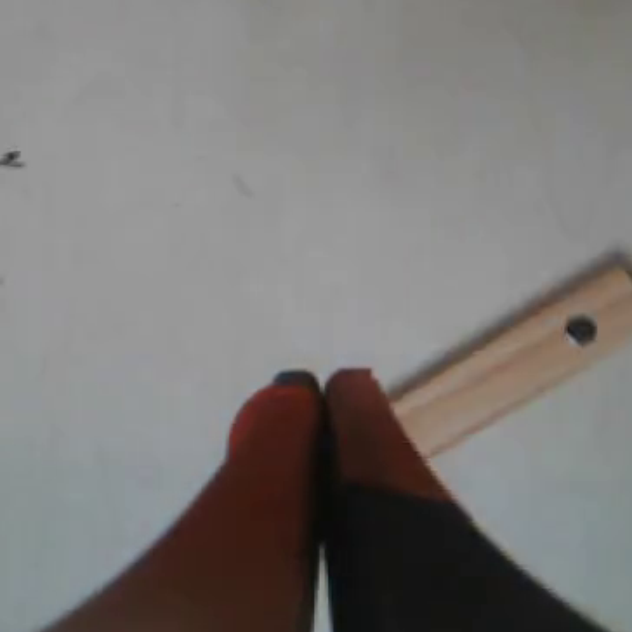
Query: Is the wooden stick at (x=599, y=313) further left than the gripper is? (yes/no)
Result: No
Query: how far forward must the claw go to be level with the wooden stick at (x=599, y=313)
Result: The axial distance from the jaws to the wooden stick at (x=599, y=313) is 10.0cm.
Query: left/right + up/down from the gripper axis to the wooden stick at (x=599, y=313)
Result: To center the wooden stick at (x=599, y=313) on the tool axis, the gripper moves 7.3cm to the right and 3.4cm down.
